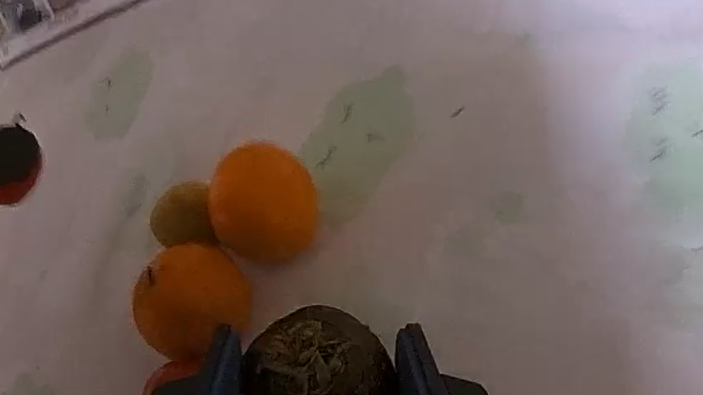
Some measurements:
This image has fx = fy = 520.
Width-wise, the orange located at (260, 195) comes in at 1.4 in.
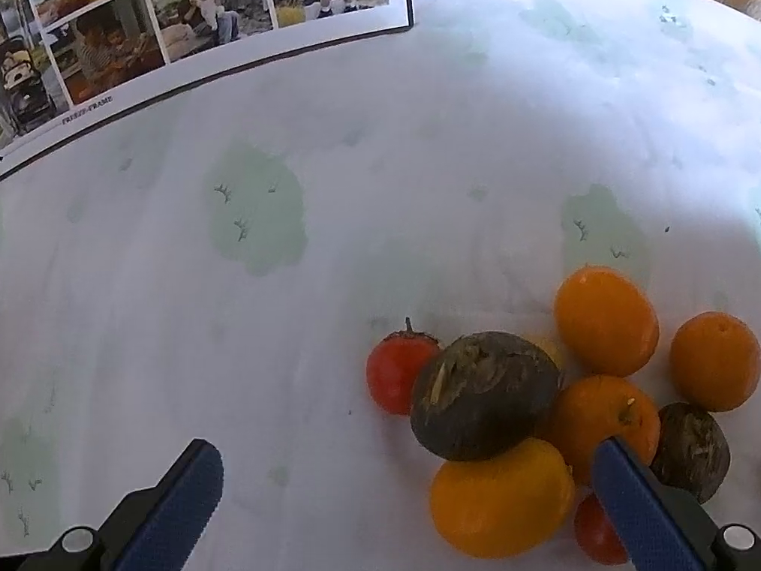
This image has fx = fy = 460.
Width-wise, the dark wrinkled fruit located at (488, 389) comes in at 1.6 in.
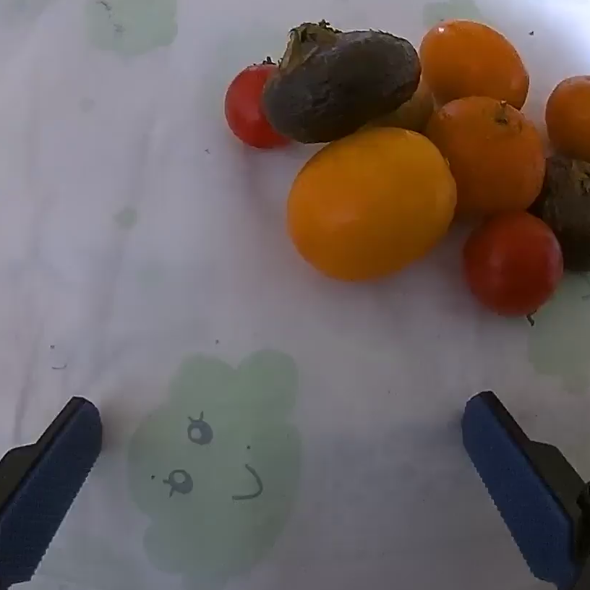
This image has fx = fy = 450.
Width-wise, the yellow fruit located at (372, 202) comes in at 1.6 in.
